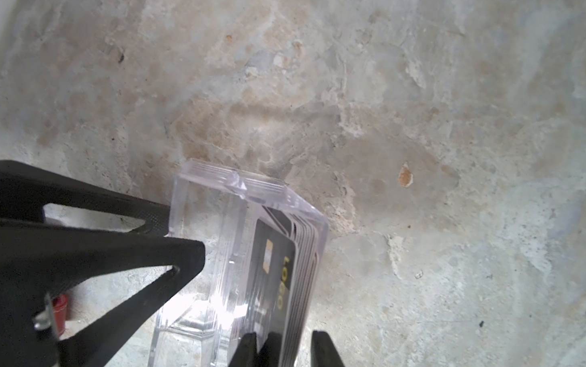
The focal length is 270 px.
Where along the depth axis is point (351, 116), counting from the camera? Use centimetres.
I'd estimate 15.6 centimetres.
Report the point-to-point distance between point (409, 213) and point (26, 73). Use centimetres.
approx 24.7 centimetres
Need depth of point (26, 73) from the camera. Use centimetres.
Looks like 16.6 centimetres.
